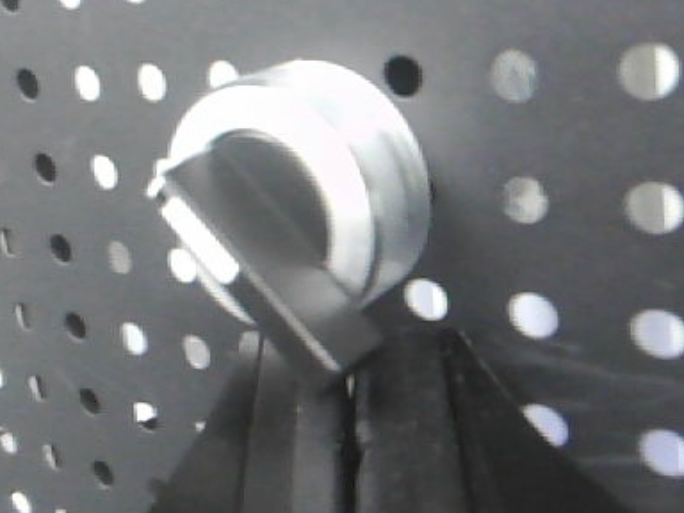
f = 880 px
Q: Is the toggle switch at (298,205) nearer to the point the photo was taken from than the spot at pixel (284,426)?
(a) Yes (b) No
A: (b) No
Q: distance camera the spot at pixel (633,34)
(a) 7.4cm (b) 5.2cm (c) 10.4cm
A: (c) 10.4cm
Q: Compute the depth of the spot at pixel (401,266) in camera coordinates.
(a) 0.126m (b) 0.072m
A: (a) 0.126m
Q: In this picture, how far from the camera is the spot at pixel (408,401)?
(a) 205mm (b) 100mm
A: (b) 100mm
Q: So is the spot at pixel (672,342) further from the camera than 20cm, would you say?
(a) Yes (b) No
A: (b) No
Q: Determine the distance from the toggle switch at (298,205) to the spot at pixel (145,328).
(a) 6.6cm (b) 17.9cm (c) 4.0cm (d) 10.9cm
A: (a) 6.6cm
